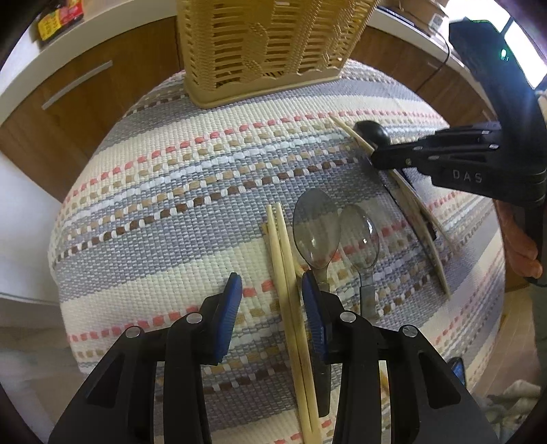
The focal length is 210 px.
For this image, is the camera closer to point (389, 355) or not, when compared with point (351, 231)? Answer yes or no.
Yes

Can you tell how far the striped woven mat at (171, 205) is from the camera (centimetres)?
Around 13.8 centimeters

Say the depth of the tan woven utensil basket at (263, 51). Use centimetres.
Around 13.1 centimeters

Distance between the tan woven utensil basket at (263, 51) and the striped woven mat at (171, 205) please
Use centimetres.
Around 14.6 centimeters

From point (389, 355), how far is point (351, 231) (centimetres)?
Around 10.3 centimeters

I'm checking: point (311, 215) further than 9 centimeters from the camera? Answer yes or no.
Yes

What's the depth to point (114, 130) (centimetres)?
Around 14.8 centimeters

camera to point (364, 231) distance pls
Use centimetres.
Around 15.3 centimeters

